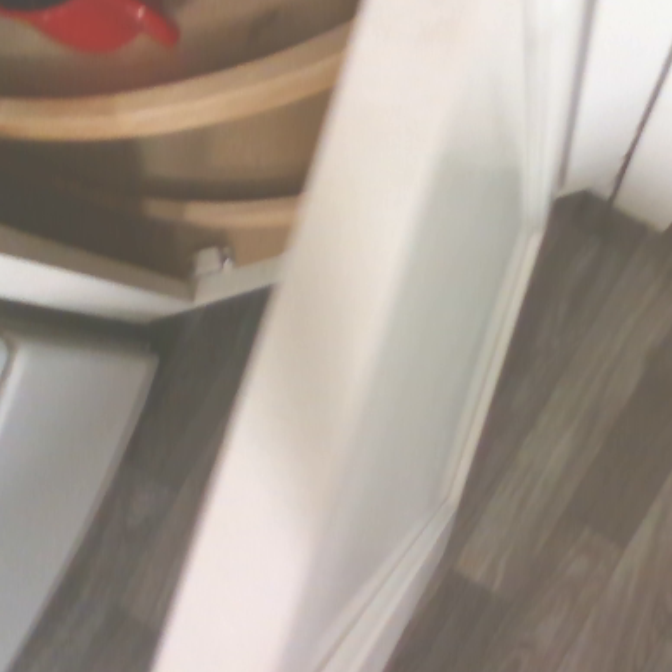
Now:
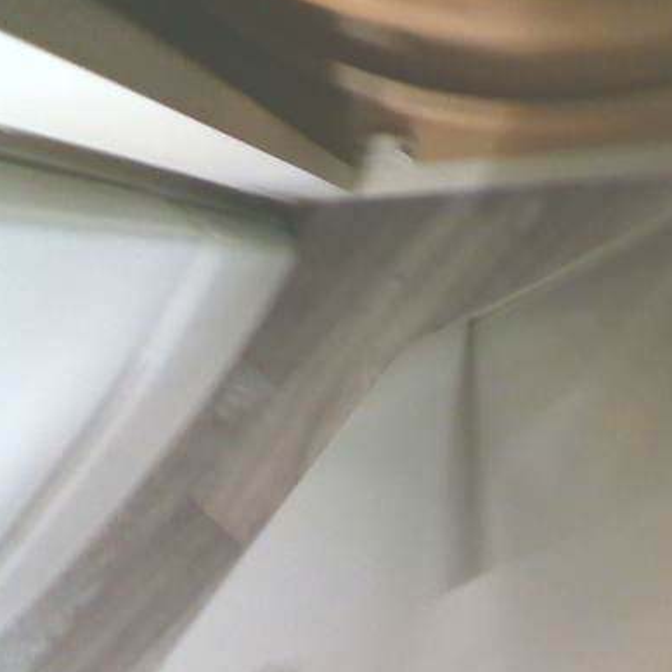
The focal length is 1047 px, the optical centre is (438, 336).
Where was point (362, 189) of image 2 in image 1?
[200, 298]
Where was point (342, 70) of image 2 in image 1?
[151, 201]
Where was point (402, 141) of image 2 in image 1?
[221, 251]
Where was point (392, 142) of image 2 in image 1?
[213, 254]
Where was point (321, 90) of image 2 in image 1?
[140, 222]
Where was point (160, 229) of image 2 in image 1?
out of view
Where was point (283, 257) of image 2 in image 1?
[141, 370]
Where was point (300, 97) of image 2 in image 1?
[123, 231]
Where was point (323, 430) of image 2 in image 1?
hidden
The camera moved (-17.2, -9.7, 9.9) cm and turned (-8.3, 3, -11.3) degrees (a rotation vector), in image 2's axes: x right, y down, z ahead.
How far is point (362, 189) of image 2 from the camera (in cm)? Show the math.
In image 1: (200, 298)
Lens distortion: small
Without the rotation = (200, 298) rotated by (8.3, -3, 11.3) degrees = (164, 90)
Parallax in x = 164 - 362 = -198 px
Pixels from centre = 164 - 438 = -274 px
Depth = (focal length · move right - pixels from centre · move ahead) / parallax = (1047 · (-17.2) - (-274) · 9.9) / (-198) = (-18008.4 - (-2712.6)) / (-198) = -15295.8 / (-198) = 77.3 cm
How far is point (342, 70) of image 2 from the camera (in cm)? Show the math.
In image 1: (151, 201)
Lens distortion: small
Without the rotation = (151, 201) rotated by (8.3, -3, 11.3) degrees = (130, -22)
Parallax in x = 130 - 342 = -212 px
Pixels from centre = 130 - 438 = -308 px
Depth = (focal length · move right - pixels from centre · move ahead) / parallax = (1047 · (-17.2) - (-308) · 9.9) / (-212) = (-18008.4 - (-3049.2)) / (-212) = -14959.2 / (-212) = 70.6 cm
